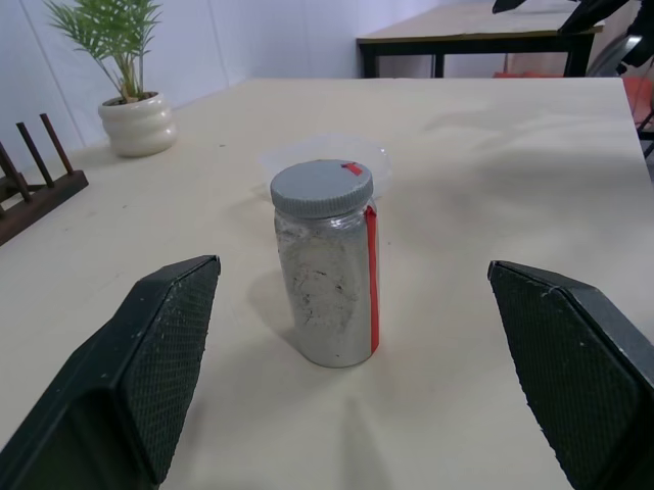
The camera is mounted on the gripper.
For the jar, the width is 4.4 cm.
The longest measurement of the jar is around 10.3 cm.
